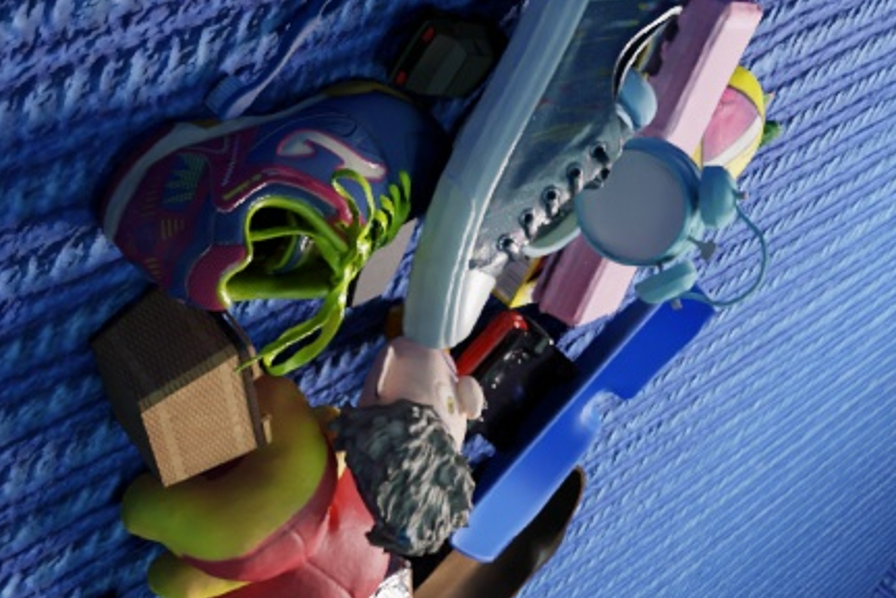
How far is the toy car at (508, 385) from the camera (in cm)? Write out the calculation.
Endpoints: (561, 332), (474, 426)
True span ≈ 8.6 cm
Span in the image = √((561 - 474)² + (426 - 332)²) = 128 px
Focal length ≈ 1900 px
Depth = focal length × true span / span in the image = 1900 × 8.6 / 128 = 127.7 cm
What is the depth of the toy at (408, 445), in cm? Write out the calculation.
Endpoints: (413, 340), (392, 553)
True span ≈ 12.5 cm
Span in the image = √((413 - 392)² + (553 - 340)²) = 214 px
Depth = focal length × true span / span in the image = 1900 × 12.5 / 214 = 111.0 cm
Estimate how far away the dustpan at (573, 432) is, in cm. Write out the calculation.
Endpoints: (695, 292), (460, 554)
True span ≈ 26.3 cm
Span in the image = √((695 - 460)² + (554 - 292)²) = 352 px
Depth = focal length × true span / span in the image = 1900 × 26.3 / 352 = 142.0 cm
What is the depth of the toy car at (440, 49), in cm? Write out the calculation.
Endpoints: (467, 14), (424, 99)
True span ≈ 4.9 cm
Span in the image = √((467 - 424)² + (99 - 14)²) = 95 px
Depth = focal length × true span / span in the image = 1900 × 4.9 / 95 = 98.0 cm
